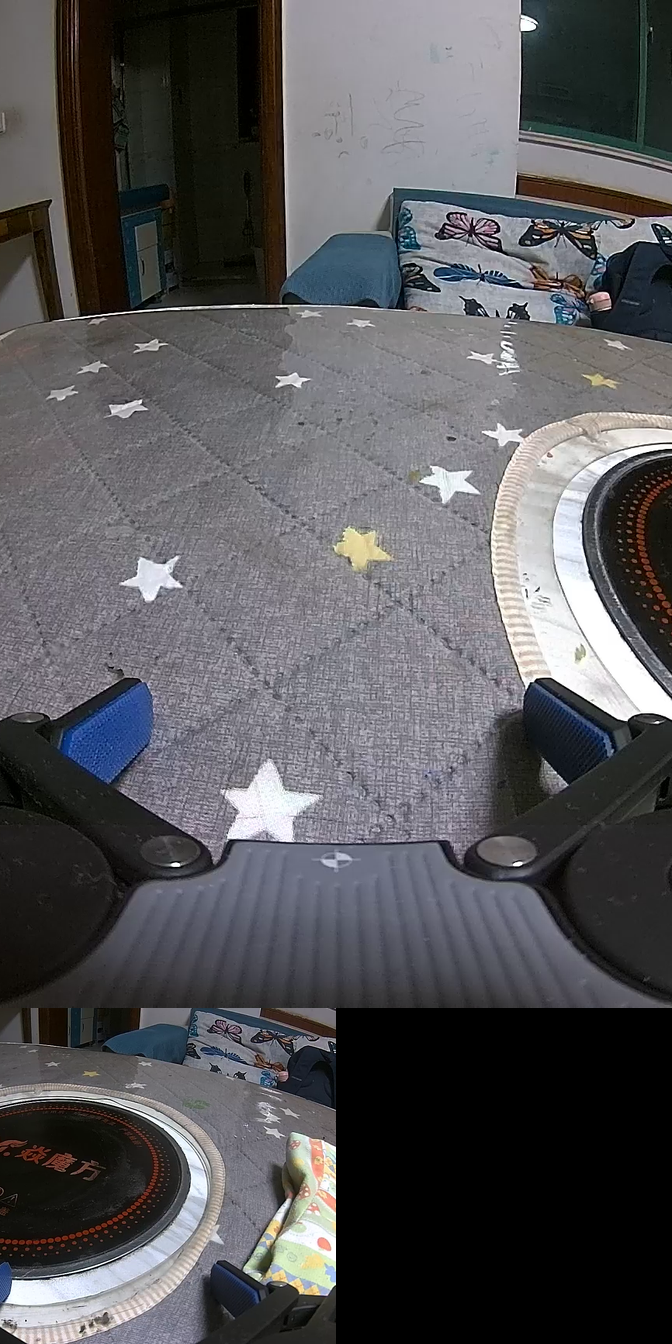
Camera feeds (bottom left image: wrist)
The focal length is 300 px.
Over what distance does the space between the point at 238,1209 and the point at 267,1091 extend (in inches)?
11.95

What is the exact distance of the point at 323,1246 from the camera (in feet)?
0.44

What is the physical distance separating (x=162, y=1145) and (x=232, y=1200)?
84 millimetres

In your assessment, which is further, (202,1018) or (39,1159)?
(202,1018)

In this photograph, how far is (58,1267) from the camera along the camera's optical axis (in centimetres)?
14.8

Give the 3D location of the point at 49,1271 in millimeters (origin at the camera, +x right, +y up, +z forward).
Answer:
(-59, -49, 145)

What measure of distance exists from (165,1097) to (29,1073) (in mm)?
192

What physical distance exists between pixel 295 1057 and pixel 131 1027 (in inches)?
44.84

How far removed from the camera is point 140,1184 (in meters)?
0.22

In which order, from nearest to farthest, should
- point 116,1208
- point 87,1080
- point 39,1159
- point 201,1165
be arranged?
point 116,1208
point 39,1159
point 201,1165
point 87,1080

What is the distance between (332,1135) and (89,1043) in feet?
10.45

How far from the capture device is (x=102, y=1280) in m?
0.15

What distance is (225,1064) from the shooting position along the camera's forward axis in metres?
1.46

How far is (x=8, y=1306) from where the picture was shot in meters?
0.12

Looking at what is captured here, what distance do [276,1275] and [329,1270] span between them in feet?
0.09

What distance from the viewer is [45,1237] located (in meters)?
0.16

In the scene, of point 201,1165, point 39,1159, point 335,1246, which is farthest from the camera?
point 201,1165

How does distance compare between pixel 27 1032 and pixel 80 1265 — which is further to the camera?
pixel 27 1032

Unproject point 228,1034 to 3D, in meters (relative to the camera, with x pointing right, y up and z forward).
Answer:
(0.347, 0.740, 1.502)

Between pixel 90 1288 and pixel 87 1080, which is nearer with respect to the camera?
pixel 90 1288

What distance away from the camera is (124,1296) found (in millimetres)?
142

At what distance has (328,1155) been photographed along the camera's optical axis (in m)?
0.20

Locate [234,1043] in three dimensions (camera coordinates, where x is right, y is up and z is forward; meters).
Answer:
(0.370, 0.680, 1.493)
